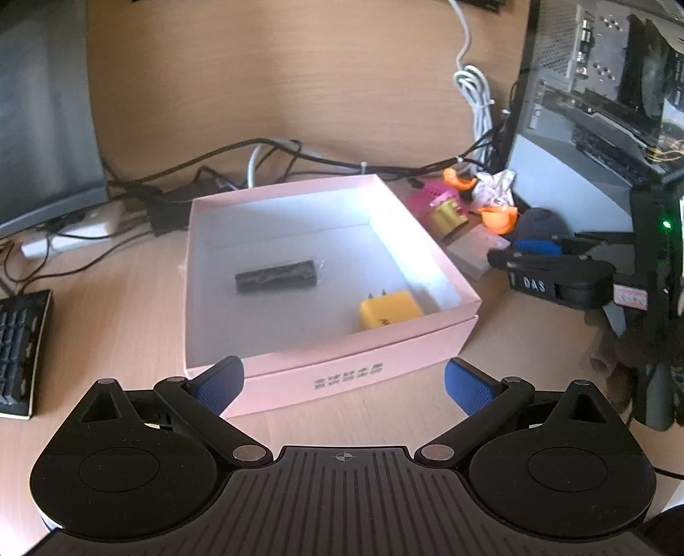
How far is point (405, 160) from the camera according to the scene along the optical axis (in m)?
0.460

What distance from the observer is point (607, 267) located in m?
0.153

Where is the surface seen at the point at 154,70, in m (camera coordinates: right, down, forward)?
(-0.231, -0.262, 0.278)

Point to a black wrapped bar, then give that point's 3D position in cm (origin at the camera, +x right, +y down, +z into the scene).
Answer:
[276,278], at (-6.0, -0.4, 28.6)

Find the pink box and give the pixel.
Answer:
(342, 377)

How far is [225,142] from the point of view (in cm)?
37.6

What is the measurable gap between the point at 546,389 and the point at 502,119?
40.7 cm

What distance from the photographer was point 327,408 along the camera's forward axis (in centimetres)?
21.9

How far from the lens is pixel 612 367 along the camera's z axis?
242 mm

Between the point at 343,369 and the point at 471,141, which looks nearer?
the point at 343,369

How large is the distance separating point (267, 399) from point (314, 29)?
0.403 m

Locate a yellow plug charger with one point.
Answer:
(389,314)

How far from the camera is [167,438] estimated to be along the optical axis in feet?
0.200

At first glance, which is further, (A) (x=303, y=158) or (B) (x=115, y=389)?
(A) (x=303, y=158)

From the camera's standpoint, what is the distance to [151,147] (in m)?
0.345

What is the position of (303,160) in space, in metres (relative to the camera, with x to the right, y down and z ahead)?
(-0.052, -0.161, 0.397)

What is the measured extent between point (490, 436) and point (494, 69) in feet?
1.725

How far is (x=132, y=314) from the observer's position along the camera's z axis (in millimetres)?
265

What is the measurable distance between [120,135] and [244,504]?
45.4 cm

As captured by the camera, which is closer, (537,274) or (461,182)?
(537,274)
